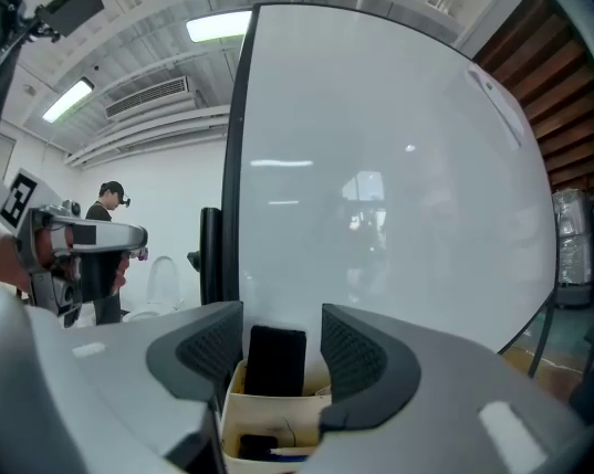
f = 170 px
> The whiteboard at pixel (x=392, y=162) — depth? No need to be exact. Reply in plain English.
The camera is 194 mm from the whiteboard at pixel (x=392, y=162).
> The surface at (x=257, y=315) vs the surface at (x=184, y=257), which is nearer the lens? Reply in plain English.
The surface at (x=257, y=315) is closer.
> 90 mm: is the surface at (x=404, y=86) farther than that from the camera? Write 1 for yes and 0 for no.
1
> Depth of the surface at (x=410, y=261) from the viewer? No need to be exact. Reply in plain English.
It's roughly 192 mm from the lens.
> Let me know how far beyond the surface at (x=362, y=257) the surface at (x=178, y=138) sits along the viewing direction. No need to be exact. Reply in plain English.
Around 1737 mm, I think.
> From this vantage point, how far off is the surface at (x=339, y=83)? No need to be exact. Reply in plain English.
191 mm or so.
